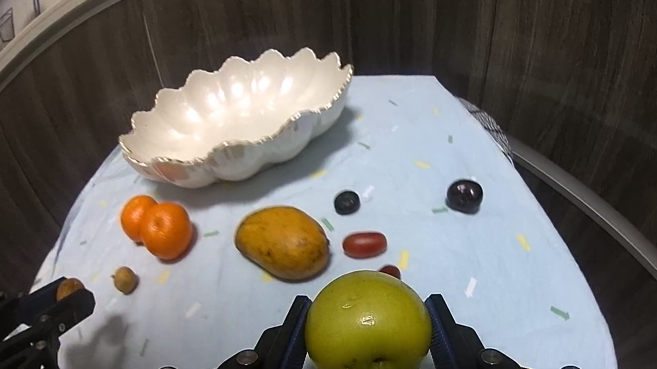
Find which of the small dark round fruit at column 463, row 193 and the green apple at column 367, row 325 lies farther from the camera. Answer: small dark round fruit
Would the small dark round fruit at column 463, row 193 go between two walls 40 millimetres apart? Reply YES or NO. Answer: YES
